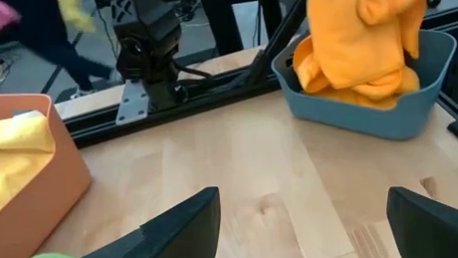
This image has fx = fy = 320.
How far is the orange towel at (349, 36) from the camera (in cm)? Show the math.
True size ≈ 12.4 cm
Edges: (310, 33), (418, 43)
Apparent size = √((418 − 310)² + (43 − 33)²) = 108 px
Depth = focal length × true size ÷ apparent size = 320 × 12.4 ÷ 108 = 36.7 cm
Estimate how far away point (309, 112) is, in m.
0.416
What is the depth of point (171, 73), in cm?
49.2
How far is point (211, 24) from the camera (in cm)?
89.4
